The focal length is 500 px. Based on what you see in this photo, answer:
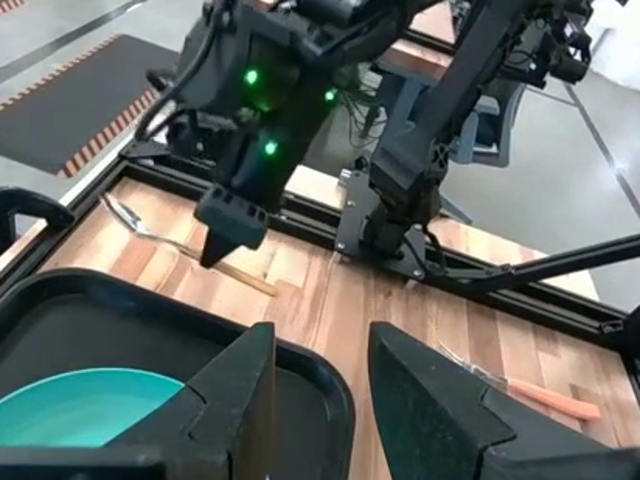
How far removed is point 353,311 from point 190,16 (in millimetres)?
3532

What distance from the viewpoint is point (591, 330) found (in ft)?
2.331

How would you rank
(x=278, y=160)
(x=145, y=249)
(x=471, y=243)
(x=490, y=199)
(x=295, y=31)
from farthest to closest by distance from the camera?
(x=490, y=199), (x=471, y=243), (x=145, y=249), (x=278, y=160), (x=295, y=31)

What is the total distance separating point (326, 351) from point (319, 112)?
27.5cm

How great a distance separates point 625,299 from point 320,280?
87.44 inches

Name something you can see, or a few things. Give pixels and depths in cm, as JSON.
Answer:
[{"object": "spoon", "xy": [162, 241], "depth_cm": 60.5}]

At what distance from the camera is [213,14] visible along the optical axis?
13.13 inches

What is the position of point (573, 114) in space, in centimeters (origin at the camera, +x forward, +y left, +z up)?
(442.1, -212.2, 105.3)

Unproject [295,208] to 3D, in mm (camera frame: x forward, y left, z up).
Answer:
(723, 36, 44)

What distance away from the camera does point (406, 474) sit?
8.3cm

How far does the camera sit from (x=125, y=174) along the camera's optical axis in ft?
2.209

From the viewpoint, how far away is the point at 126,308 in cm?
51.3

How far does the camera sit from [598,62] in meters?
5.447

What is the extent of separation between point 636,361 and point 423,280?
0.306 metres

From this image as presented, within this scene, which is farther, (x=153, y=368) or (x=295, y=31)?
(x=153, y=368)

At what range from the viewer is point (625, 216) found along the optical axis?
3183 mm

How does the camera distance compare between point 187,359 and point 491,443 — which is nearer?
point 491,443

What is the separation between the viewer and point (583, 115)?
4.487m
